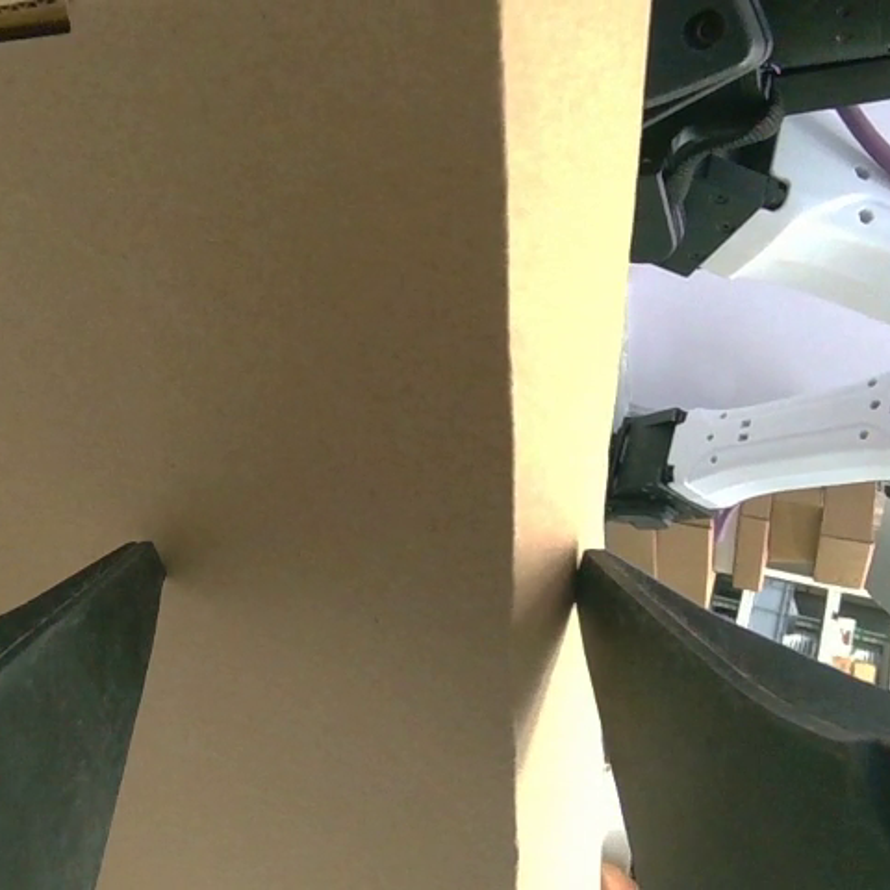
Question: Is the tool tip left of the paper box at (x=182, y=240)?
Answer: No.

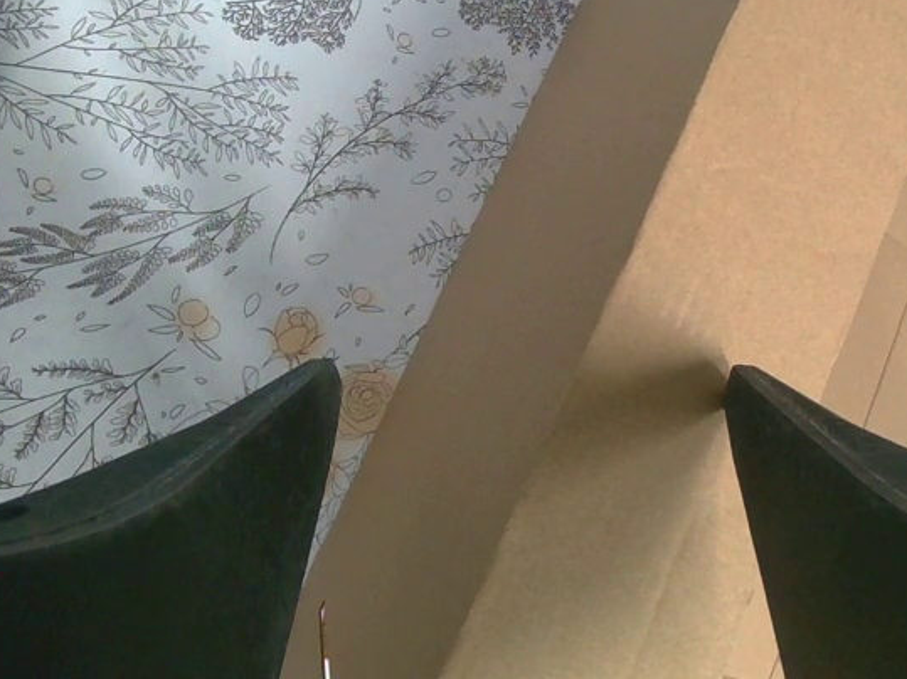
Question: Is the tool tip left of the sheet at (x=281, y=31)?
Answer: No.

